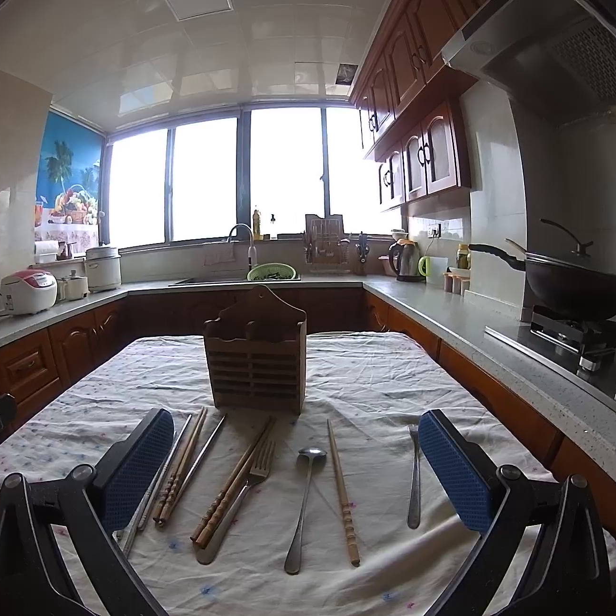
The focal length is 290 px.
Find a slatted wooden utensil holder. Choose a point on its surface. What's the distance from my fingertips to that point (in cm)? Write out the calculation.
Where the fingertips would meet: at (297, 405), depth ≈ 12.9 cm
Slatted wooden utensil holder: at (256, 343), depth ≈ 40.7 cm
Forward = object depth − fingertip depth = 40.7 − 12.9 = 27.8 cm
Right of the fingertips ≈ -5.6 cm
Down from the fingertips ≈ -1.1 cm
Straight-line distance = √(forward² + right² + down²) = √(27.8² + (-5.6)² + (-1.1)²) = 28.4 cm
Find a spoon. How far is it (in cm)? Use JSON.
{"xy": [293, 561], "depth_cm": 18.5}
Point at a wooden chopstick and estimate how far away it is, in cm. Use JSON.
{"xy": [245, 460], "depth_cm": 31.9}
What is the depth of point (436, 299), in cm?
103.1
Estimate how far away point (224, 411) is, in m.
0.430
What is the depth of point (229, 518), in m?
0.231
